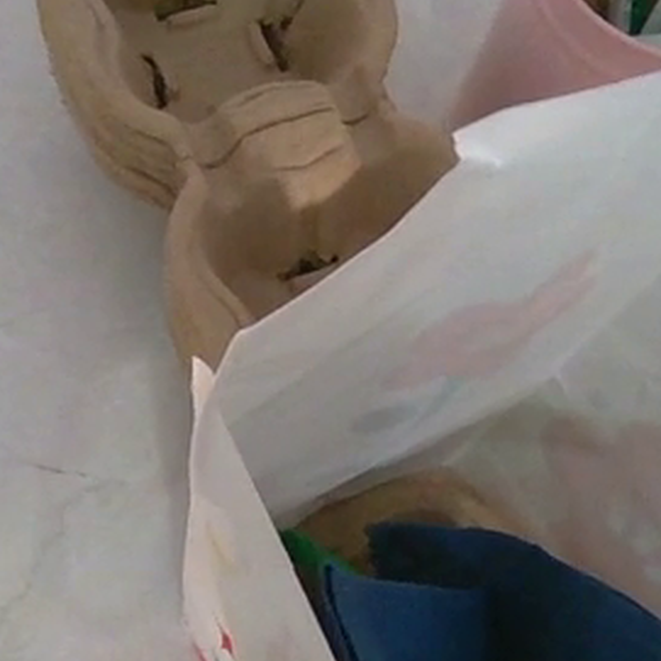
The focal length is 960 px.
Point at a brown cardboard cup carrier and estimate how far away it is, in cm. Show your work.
Position in the image: (220, 59)
Edges: (93, 146), (395, 10)
Size in the image = √((395 - 93)² + (146 - 10)²) = 331 px
Physical size ≈ 10.7 cm
Depth = focal length × physical size / size in the image = 960 × 10.7 / 331 = 31.0 cm
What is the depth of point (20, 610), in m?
0.330
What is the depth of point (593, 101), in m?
0.096
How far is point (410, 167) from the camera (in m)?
0.304
